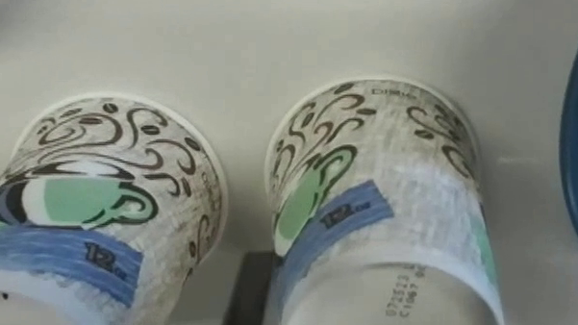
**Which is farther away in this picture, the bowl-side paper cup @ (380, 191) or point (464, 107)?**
point (464, 107)

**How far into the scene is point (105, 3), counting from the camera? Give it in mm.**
267 millimeters

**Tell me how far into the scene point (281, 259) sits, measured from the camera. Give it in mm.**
212 millimeters

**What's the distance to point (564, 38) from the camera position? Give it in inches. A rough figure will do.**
10 inches

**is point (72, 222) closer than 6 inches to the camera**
nope

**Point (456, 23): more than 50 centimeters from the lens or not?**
nope

